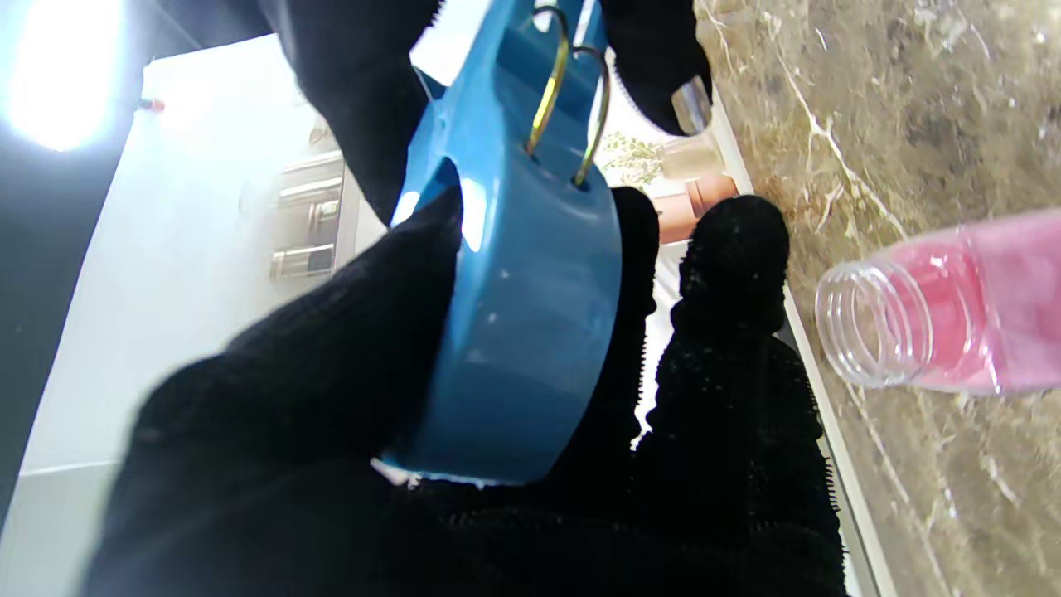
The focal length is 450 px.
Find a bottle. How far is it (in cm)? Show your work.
Position in the image: (937, 307)
Edge pixels: (937, 230), (937, 390)
Size in pixels = 390 − 230 = 160 px
Physical size ≈ 5.7 cm
Distance from the camera = focal length × physical size ÷ size in pixels = 450 × 5.7 ÷ 160 = 16.0 cm
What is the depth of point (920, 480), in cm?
34.3
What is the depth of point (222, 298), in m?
0.749
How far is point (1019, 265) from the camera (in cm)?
14.1
